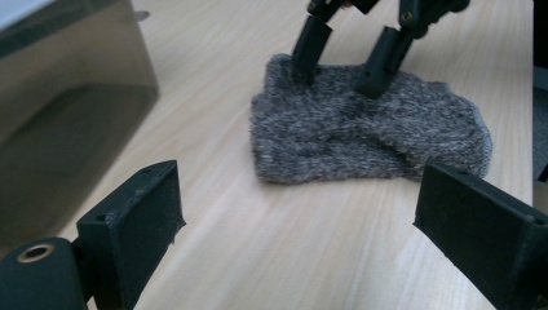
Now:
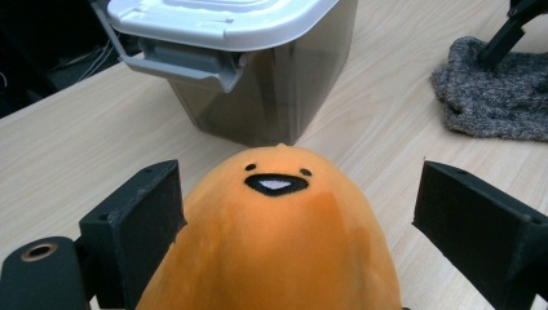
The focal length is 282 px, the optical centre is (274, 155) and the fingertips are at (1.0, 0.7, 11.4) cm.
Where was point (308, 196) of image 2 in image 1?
out of view
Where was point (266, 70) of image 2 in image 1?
out of view
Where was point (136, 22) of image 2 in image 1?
out of view
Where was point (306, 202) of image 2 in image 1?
out of view
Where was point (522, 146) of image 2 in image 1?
[343, 187]
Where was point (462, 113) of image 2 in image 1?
[260, 161]
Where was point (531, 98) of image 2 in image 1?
[341, 127]
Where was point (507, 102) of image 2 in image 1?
[319, 134]
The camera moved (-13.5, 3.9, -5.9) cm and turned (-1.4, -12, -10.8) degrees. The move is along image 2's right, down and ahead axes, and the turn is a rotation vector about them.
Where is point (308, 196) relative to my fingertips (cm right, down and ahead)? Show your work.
In image 1: out of view, so can't triangulate
Depth ~ 12.4 cm
Right of the camera = (x - centre x) * depth / focal length = (308 - 274) * 12.4 / 282 = 1.5 cm
Down from the camera = (y - centre y) * depth / focal length = (196 - 155) * 12.4 / 282 = 1.8 cm
Offset = (right, down, depth) - fingertips = (1.5, 1.8, 12.4) - (1.0, 0.7, 11.4) = (0.5, 1.1, 1.0) cm
If I closed now, would that point be between the fingertips? maybe
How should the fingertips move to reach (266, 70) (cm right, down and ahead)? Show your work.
In image 1: out of view, so can't triangulate
Depth ~ 19.8 cm
Right of the camera = (x - centre x) * depth / focal length = (266 - 274) * 19.8 / 282 = -0.6 cm
Down from the camera = (y - centre y) * depth / focal length = (70 - 155) * 19.8 / 282 = -6.0 cm
Offset = (right, down, depth) - fingertips = (-0.6, -6.0, 19.8) - (1.0, 0.7, 11.4) = (-1.6, -6.7, 8.4) cm
If I closed now, would that point be between the fingertips? no
